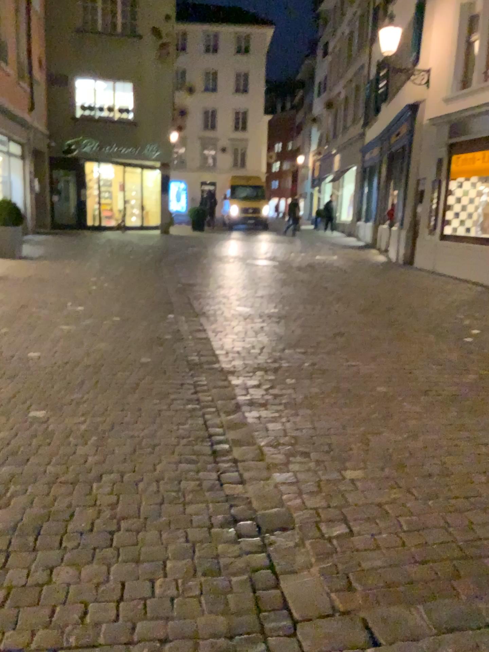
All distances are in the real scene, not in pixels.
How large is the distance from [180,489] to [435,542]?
3.63ft

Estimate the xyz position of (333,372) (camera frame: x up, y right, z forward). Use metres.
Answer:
(-0.41, 0.71, 4.26)

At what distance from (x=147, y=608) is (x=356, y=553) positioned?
822 millimetres

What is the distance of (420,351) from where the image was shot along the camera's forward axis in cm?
490

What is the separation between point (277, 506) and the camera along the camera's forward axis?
2404mm

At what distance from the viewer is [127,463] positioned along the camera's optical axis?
105 inches

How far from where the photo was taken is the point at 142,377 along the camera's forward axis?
12.8ft

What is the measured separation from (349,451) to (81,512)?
56.6 inches

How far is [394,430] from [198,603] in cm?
180

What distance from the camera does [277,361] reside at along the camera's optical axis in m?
4.44

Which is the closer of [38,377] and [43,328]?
[38,377]

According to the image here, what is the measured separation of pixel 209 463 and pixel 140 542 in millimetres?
723

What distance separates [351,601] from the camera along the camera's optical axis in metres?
1.85

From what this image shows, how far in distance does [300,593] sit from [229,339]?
3215mm

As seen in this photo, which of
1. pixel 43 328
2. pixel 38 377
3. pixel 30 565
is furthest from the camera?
pixel 43 328

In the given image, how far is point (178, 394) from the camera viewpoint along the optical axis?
12.0 ft

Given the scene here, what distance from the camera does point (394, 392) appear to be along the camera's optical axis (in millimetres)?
3873

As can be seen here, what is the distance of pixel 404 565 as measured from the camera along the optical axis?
2.04 m

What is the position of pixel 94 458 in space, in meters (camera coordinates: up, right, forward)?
(-0.69, -0.74, 2.69)

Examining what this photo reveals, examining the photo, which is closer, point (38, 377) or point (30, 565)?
point (30, 565)

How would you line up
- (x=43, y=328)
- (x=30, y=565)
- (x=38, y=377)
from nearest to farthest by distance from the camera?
(x=30, y=565) → (x=38, y=377) → (x=43, y=328)

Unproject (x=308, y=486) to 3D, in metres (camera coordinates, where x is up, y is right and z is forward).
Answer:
(-0.80, 0.31, 2.58)
